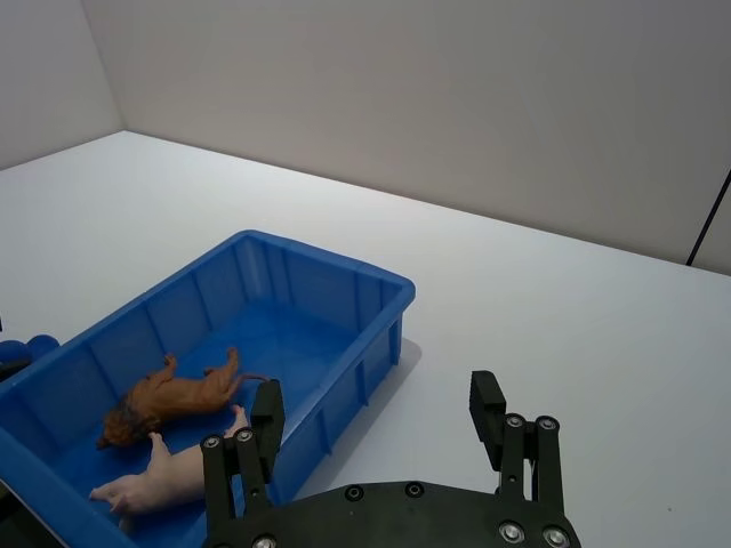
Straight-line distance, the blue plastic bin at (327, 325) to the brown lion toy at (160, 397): 15 centimetres.
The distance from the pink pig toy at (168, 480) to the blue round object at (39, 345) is 19 centimetres.
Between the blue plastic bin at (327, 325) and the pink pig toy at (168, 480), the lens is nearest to the pink pig toy.
